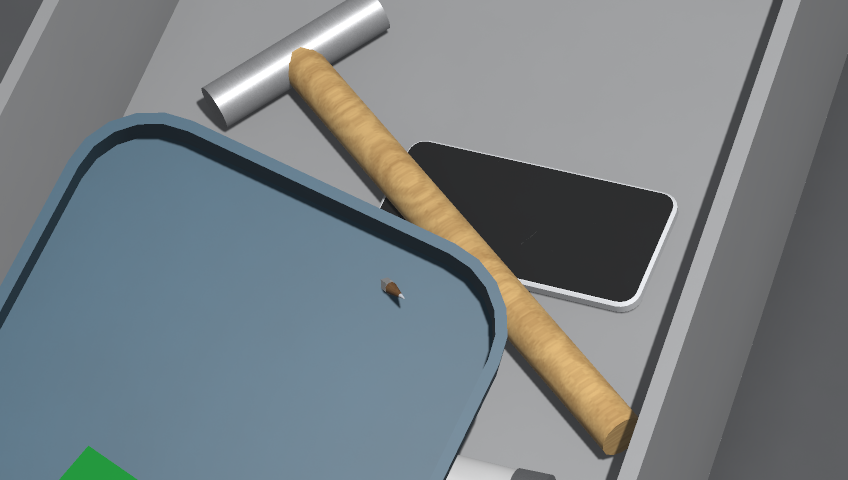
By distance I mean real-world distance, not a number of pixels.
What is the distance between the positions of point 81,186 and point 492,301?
214 mm

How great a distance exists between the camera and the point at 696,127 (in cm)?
163.9

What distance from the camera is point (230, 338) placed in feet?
4.87

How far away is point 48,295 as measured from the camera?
148.7cm

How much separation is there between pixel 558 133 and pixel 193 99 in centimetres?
21.5

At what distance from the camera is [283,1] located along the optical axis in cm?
174.7

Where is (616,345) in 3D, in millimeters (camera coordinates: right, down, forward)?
(100, 55, 1565)

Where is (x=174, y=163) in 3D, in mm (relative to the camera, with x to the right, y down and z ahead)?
(-125, -38, 1509)

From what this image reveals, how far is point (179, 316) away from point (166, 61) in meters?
0.29

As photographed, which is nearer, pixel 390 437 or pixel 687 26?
pixel 390 437

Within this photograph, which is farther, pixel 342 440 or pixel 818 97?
pixel 818 97

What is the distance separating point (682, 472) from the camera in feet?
4.78

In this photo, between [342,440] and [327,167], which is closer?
[342,440]

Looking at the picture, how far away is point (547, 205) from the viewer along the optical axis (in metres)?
1.62

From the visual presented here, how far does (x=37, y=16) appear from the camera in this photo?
1.61 meters

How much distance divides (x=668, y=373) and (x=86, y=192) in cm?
31.0

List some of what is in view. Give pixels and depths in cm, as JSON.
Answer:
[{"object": "phone", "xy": [555, 223], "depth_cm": 160.8}]

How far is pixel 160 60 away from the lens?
5.699 feet
